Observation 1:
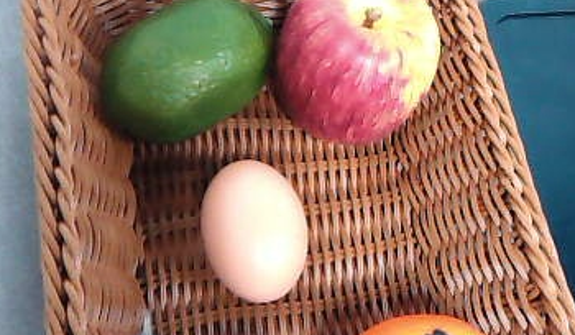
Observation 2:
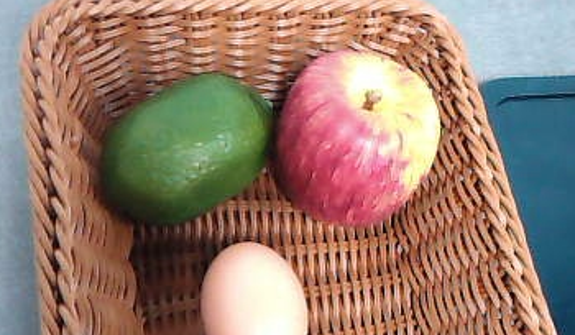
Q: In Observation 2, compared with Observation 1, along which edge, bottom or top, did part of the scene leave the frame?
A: Bottom.
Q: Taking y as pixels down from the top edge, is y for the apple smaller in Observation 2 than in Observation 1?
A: No.
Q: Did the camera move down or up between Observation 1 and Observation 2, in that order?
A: Up.
